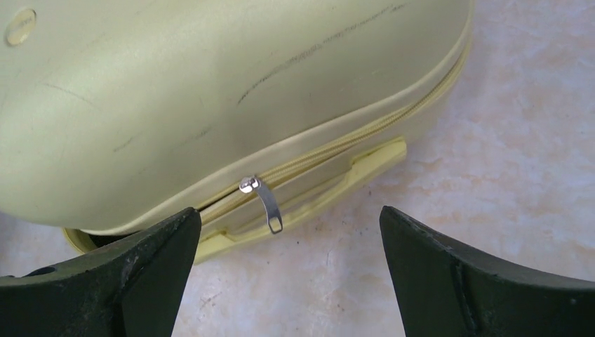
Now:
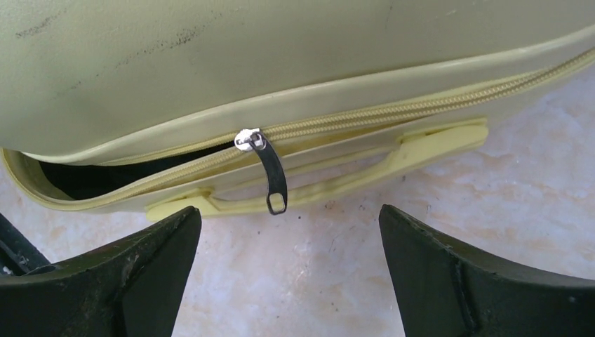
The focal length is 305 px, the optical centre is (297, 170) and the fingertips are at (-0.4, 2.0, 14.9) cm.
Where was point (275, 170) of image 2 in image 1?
[269, 200]
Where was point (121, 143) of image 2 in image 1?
[161, 207]
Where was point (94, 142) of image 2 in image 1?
[142, 211]
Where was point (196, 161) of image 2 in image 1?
[215, 205]
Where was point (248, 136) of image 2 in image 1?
[248, 181]
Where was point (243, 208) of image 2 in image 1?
[252, 236]
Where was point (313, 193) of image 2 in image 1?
[303, 211]
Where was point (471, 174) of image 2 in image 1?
[418, 179]
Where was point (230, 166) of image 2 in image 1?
[237, 205]
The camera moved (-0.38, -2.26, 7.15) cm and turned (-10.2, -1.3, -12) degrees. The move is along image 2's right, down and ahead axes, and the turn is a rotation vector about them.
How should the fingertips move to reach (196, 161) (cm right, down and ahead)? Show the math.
Same point in image 1: (215, 205)
Lens distortion: small
Corrected for the turn = (215, 205) rotated by (10.2, 1.3, 12) degrees = (223, 134)
Parallax in x = 223 - 196 = 27 px
Pixels from centre = 223 - 297 = -74 px
Depth = (focal length * move right - pixels from centre * move ahead) / parallax = (305 * (-0.38) - (-74) * 7.15) / 27 = (-115.9 - (-529.1)) / 27 = 413.2 / 27 = 15.3 cm
Right of the camera = (x - centre x) * depth / focal length = (196 - 297) * 15.3 / 305 = -5.1 cm
Down from the camera = (y - centre y) * depth / focal length = (161 - 170) * 15.3 / 305 = -0.5 cm
Offset = (right, down, depth) - fingertips = (-5.1, -0.5, 15.3) - (-0.4, 2.0, 14.9) = (-4.7, -2.5, 0.4) cm
Is that point where the fingertips would close? no
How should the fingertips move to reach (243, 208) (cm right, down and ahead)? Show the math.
Same point in image 1: (252, 236)
Lens distortion: small
Corrected for the turn = (252, 236) rotated by (10.2, 1.3, 12) degrees = (253, 171)
Parallax in y = 171 - 208 = -37 px
Pixels from centre = 171 - 170 = 1 px
Depth = (focal length * move down - pixels from centre * move ahead) / parallax = (305 * (-2.26) - 1 * 7.15) / (-37) = (-689.3 - 7.15) / (-37) = -696.45 / (-37) = 18.8 cm
Right of the camera = (x - centre x) * depth / focal length = (243 - 297) * 18.8 / 305 = -3.3 cm
Down from the camera = (y - centre y) * depth / focal length = (208 - 170) * 18.8 / 305 = 2.3 cm
Offset = (right, down, depth) - fingertips = (-3.3, 2.3, 18.8) - (-0.4, 2.0, 14.9) = (-2.9, 0.3, 3.9) cm
Is that point where the fingertips would close? no
